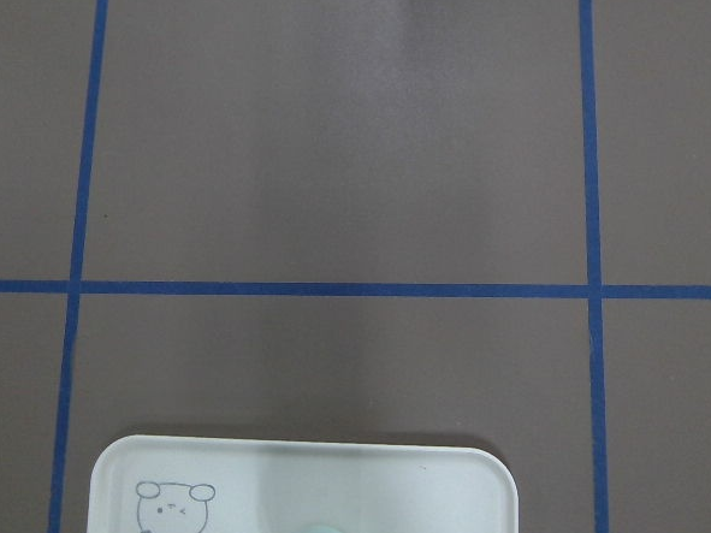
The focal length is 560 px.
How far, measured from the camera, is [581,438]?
41.1 centimetres

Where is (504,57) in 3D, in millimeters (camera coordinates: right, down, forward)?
(120, -169, 444)

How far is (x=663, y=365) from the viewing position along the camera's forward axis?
16.26 inches

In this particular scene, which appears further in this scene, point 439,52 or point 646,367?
point 439,52

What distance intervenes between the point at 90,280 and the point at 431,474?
11.97 inches

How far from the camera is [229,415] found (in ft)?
1.401

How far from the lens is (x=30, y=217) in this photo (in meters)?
0.452

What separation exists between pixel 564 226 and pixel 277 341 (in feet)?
0.785

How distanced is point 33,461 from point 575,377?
42.0cm

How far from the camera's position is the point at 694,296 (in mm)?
417

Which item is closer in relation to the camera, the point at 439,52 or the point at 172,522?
the point at 172,522

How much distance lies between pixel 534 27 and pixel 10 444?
1.742ft

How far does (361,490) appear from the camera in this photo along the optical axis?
0.413 metres

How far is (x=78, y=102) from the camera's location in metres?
0.460

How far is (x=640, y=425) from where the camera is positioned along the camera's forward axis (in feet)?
1.344

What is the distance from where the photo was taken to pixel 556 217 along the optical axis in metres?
0.429

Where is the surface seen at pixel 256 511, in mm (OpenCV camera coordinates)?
(-73, 183, 416)

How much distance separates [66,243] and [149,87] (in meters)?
0.144

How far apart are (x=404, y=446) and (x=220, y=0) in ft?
1.279

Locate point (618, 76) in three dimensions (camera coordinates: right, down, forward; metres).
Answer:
(0.209, -0.151, 0.437)
